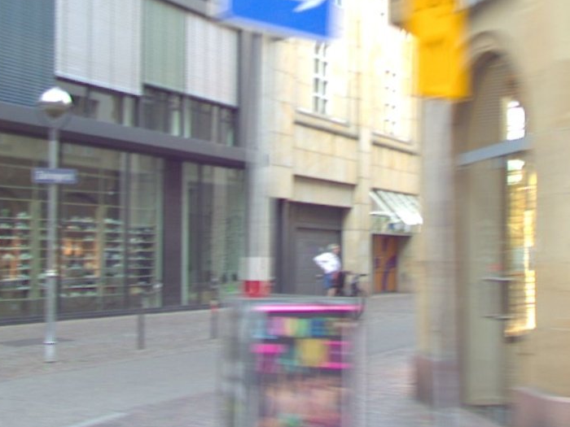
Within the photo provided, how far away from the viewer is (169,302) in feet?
64.9

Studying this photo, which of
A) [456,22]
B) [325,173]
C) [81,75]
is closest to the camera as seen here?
[456,22]

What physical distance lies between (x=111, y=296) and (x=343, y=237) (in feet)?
35.0

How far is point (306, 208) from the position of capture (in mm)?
26710

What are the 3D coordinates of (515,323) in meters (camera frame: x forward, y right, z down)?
(7.64, 2.14, 1.00)

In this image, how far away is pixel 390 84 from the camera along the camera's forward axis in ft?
104

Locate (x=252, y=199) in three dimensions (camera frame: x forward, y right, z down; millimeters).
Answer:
(22704, -925, -362)

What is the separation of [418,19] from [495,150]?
3.57 m

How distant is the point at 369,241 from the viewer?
28.9 meters

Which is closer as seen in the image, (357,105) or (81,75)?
(81,75)

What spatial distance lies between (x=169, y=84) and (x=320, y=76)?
27.3 ft

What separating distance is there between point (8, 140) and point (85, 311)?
5.26 metres

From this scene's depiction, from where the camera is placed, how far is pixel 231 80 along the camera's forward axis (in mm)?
22011

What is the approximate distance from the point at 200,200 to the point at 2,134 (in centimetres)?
862

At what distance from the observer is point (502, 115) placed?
7645mm

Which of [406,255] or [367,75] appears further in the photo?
[406,255]

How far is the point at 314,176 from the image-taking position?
2608 centimetres

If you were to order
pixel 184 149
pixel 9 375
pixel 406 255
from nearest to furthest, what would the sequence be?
pixel 9 375, pixel 184 149, pixel 406 255

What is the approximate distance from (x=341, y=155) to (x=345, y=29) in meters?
24.0

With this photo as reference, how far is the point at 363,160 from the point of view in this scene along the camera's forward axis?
28716 millimetres

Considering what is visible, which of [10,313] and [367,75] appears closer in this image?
[10,313]

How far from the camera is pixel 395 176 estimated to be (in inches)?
1227

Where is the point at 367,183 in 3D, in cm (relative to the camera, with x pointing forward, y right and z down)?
(2895, 289, -102)
